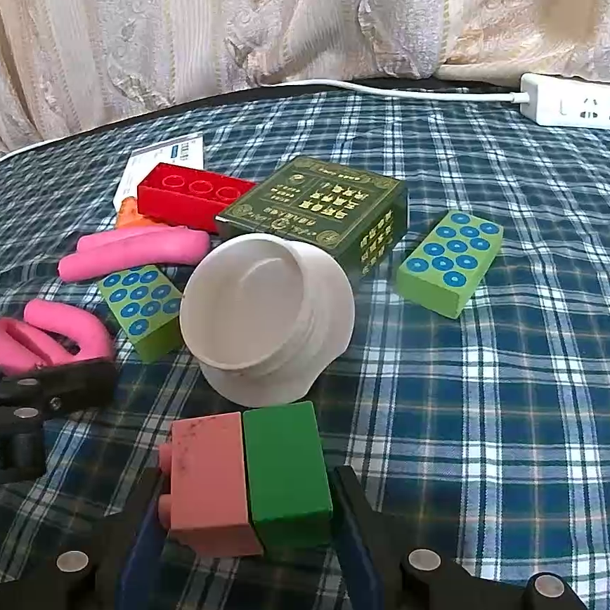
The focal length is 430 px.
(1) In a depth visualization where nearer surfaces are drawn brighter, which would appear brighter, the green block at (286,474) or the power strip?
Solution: The green block
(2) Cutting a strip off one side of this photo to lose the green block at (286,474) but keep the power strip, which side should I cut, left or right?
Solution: Left
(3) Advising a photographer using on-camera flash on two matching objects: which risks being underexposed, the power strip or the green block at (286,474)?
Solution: The power strip
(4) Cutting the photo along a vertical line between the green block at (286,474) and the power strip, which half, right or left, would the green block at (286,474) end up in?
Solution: Left
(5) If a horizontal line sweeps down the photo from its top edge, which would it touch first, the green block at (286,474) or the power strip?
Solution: The power strip
